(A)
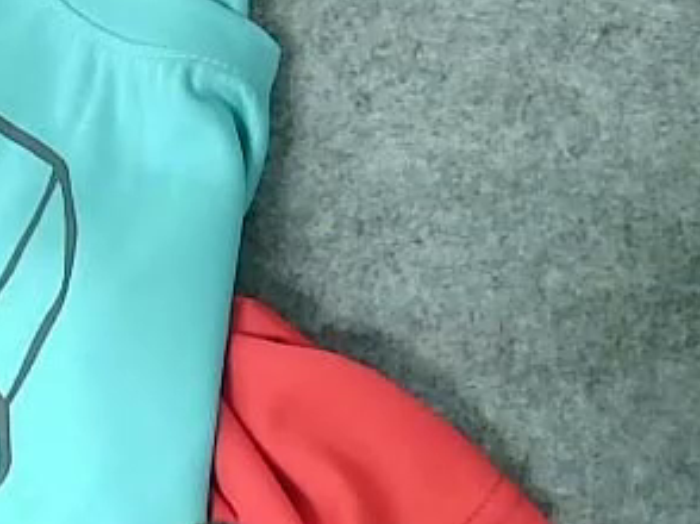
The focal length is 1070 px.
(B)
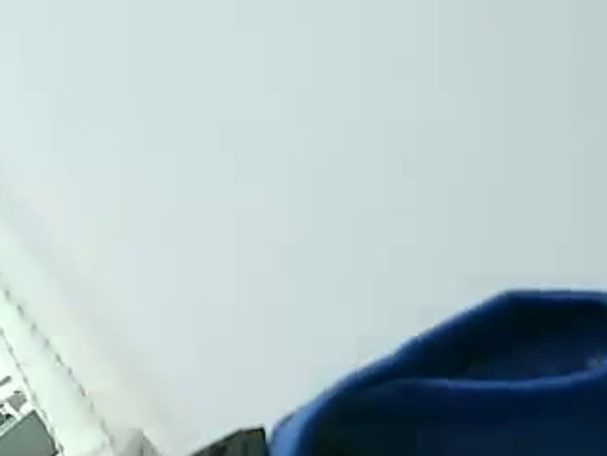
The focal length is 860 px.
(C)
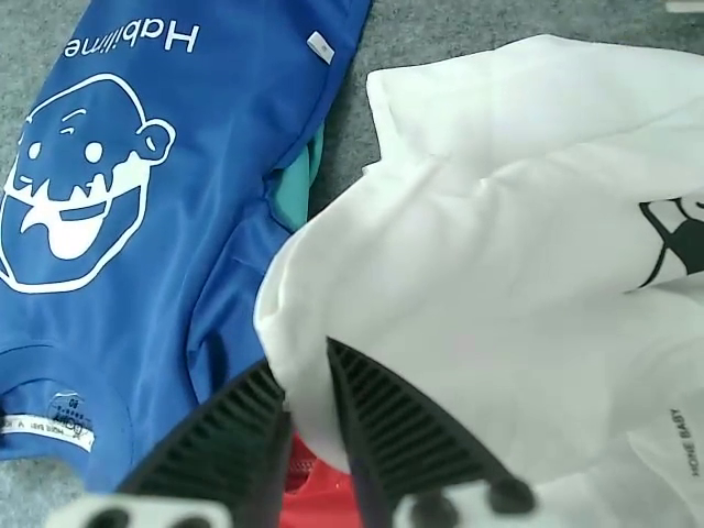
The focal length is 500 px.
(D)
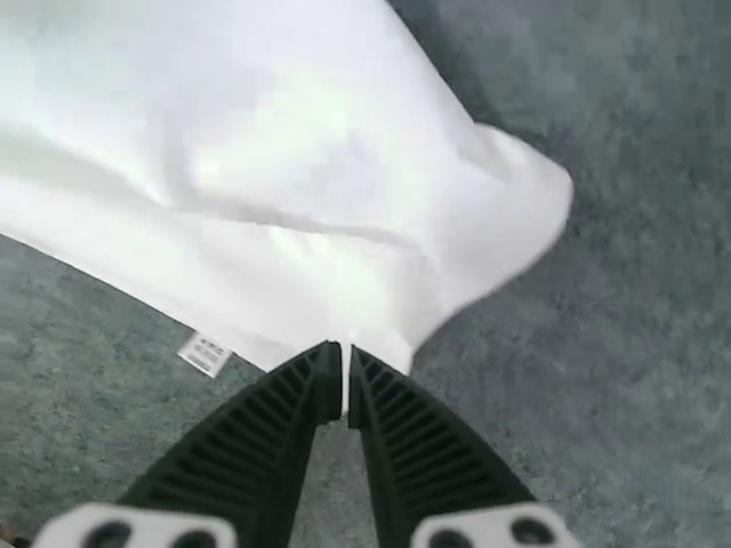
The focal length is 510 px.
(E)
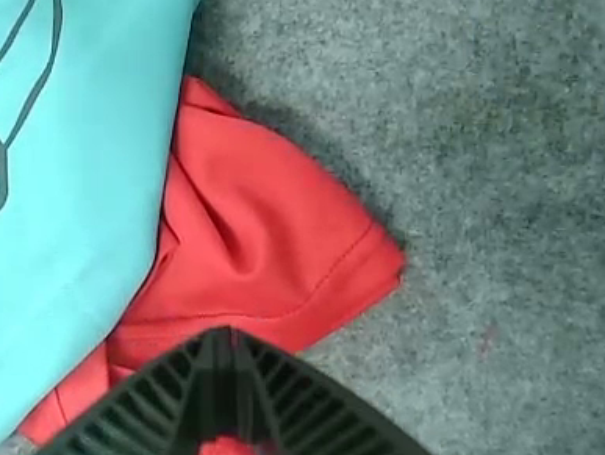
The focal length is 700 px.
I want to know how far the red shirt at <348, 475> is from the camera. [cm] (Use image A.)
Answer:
26.2 centimetres.
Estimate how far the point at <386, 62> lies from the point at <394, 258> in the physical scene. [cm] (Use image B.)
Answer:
The distance is about 11.5 centimetres.
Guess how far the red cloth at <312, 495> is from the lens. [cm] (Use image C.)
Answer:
The depth is 21.8 centimetres.
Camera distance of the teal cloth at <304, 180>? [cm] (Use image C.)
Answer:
Its depth is about 24.8 centimetres.
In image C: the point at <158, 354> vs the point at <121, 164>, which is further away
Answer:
The more distant is the point at <121, 164>.
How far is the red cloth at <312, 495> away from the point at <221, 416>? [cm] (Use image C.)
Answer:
Straight line: 13.9 centimetres.
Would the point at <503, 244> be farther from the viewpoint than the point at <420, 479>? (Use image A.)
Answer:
yep
